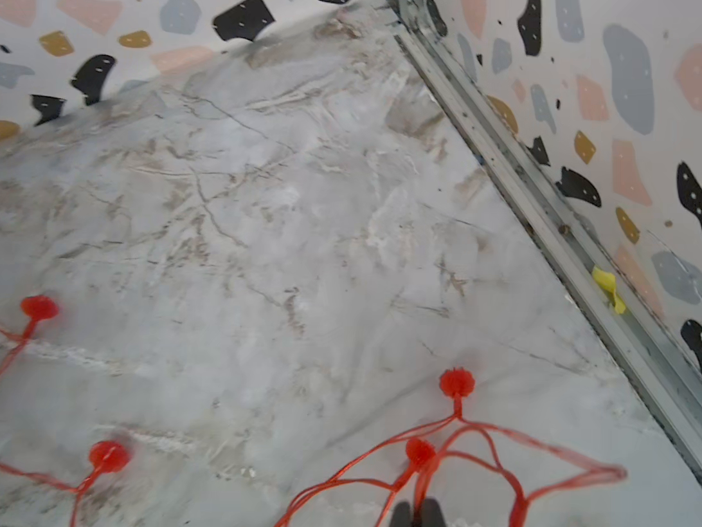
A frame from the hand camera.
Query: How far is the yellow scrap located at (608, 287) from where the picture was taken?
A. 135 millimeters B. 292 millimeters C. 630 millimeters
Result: B
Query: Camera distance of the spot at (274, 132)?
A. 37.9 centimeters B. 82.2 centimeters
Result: A
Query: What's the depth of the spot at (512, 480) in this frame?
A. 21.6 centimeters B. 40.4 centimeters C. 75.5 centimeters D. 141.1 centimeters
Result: A
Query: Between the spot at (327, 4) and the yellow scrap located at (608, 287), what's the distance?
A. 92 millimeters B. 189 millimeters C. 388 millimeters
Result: C
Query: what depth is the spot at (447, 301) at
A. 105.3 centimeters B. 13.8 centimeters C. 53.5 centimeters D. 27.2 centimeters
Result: D
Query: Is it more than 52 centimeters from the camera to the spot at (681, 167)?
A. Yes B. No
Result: B
